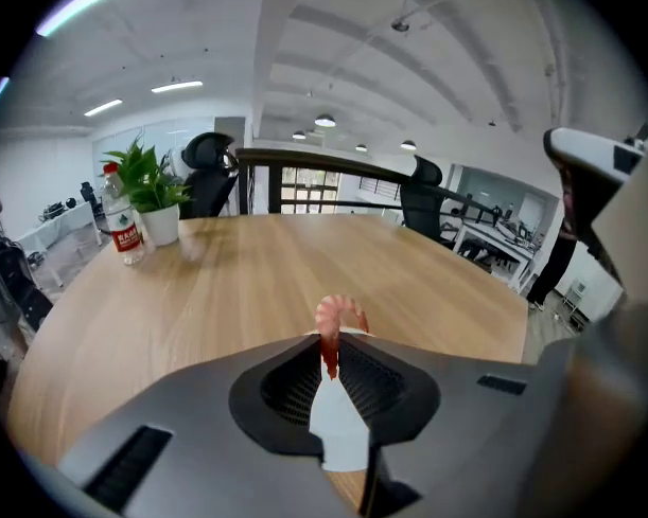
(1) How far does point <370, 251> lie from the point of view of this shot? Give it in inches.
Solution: I'd estimate 17.2 in.
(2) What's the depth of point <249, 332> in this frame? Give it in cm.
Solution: Close to 18.9 cm.
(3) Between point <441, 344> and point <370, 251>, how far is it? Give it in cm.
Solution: I get 29.2 cm.
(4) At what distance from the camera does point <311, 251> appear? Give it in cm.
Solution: 39.4 cm.
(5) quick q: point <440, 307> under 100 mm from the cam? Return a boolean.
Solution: False
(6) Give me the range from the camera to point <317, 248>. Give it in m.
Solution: Looks like 0.411 m.
